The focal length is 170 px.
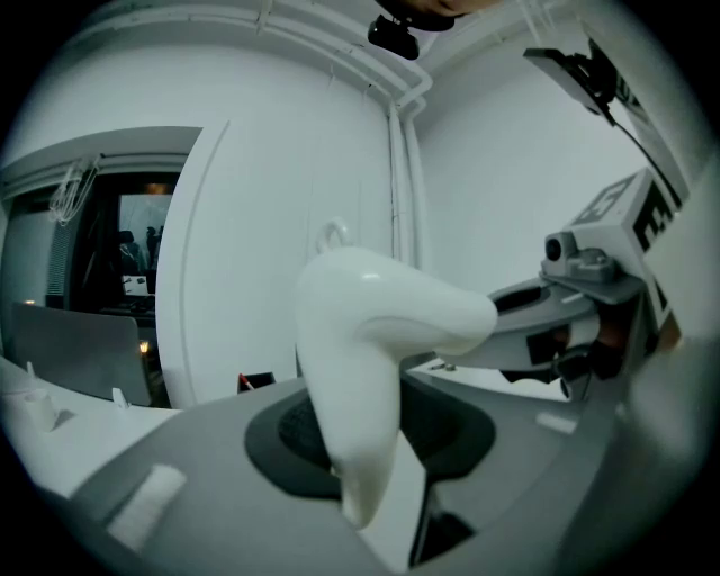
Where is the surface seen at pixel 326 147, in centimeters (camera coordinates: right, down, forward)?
(-18.7, -74.4, 74.6)

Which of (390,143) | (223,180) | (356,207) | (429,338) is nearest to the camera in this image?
(429,338)

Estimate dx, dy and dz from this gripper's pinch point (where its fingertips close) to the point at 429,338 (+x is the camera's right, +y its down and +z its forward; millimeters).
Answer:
(20, -32, -43)

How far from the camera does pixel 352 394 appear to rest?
0.220ft

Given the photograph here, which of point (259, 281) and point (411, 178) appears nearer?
point (259, 281)

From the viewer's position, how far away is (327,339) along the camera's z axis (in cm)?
6.7

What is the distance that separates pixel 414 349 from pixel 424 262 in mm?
1024

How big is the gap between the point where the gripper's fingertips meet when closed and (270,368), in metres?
0.645

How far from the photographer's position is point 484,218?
0.794 m

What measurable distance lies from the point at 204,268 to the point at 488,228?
51.21 inches

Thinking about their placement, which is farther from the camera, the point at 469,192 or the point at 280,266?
the point at 469,192

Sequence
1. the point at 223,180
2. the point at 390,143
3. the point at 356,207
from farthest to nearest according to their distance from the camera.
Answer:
the point at 390,143 → the point at 356,207 → the point at 223,180

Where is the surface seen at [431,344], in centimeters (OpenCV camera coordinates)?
(3.0, 2.5, 7.0)

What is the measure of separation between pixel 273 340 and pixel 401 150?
4.574 ft

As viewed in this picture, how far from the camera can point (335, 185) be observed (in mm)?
775

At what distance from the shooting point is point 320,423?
71 millimetres

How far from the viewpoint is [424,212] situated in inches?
41.65

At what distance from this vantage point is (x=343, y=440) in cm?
6.7

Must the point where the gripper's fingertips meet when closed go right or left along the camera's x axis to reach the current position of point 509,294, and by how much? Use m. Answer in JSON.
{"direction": "right", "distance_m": 0.120}

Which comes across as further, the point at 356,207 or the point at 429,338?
the point at 356,207

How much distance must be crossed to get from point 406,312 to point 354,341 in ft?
0.078

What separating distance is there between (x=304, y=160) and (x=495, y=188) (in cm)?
103.4

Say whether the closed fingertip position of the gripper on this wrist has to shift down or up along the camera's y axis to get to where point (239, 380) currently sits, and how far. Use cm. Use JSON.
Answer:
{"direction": "down", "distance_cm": 16.7}

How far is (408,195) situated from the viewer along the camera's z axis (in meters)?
1.101

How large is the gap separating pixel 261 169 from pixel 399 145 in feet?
3.209

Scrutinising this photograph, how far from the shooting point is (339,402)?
0.067 meters

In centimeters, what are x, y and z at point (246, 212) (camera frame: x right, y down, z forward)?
(-43.9, -28.8, 54.5)
